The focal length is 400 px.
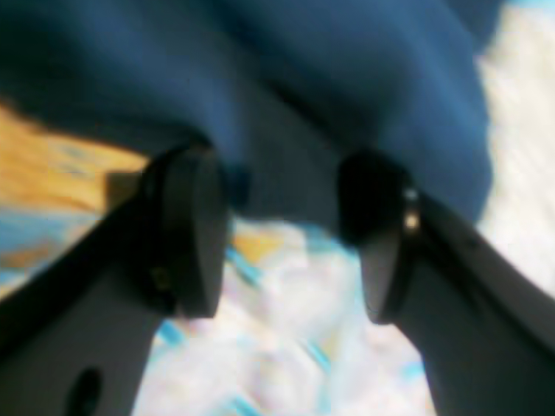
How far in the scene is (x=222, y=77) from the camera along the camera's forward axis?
11.3 centimetres

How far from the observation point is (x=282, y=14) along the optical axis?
110mm

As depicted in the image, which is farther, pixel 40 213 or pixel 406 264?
pixel 40 213

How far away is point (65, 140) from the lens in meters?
0.116

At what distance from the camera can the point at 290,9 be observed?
110 mm

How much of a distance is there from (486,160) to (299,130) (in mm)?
78

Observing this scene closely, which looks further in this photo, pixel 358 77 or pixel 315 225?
pixel 315 225

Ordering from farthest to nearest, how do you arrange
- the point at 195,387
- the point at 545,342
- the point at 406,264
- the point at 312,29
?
the point at 195,387
the point at 312,29
the point at 406,264
the point at 545,342

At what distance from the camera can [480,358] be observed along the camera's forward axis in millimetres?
67

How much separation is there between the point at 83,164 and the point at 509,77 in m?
0.153

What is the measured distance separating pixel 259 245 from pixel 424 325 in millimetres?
65

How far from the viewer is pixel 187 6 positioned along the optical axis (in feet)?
0.351

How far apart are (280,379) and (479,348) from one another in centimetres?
9.8

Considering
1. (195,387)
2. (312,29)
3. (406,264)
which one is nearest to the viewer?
(406,264)

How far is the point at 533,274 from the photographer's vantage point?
0.173m

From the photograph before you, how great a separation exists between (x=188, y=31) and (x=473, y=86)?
0.098 metres

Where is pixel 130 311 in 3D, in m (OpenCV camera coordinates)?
(-0.029, 0.021, 0.081)

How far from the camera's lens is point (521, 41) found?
0.490 ft

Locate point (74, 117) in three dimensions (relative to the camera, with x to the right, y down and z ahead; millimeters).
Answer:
(-56, -25, 113)

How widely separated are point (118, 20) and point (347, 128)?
69 millimetres

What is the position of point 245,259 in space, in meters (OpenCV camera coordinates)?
(-0.011, 0.017, 0.137)

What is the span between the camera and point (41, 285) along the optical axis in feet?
0.221

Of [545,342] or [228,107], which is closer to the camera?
[545,342]
